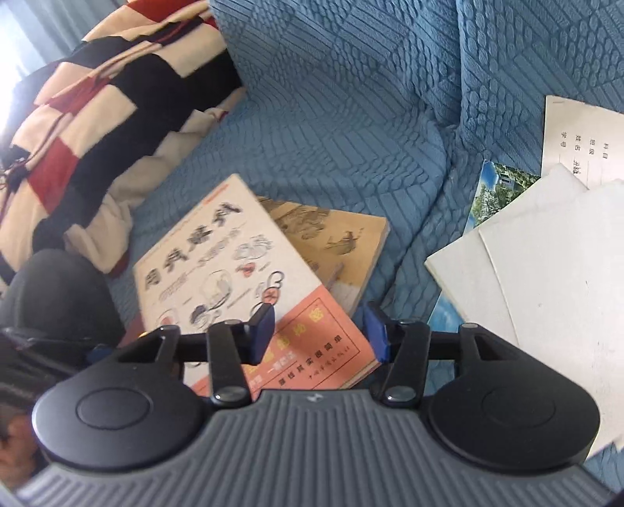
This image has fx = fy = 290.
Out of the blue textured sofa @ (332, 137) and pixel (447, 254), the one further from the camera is the blue textured sofa @ (332, 137).
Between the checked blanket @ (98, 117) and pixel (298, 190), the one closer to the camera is pixel (298, 190).
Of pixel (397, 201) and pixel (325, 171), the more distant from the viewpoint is pixel (325, 171).
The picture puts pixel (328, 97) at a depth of 317 mm.
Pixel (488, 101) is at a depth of 203 mm.
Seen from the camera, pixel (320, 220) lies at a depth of 215 mm.
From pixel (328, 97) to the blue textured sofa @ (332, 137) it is 80 mm.
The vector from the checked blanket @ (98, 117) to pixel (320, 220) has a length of 392 mm.
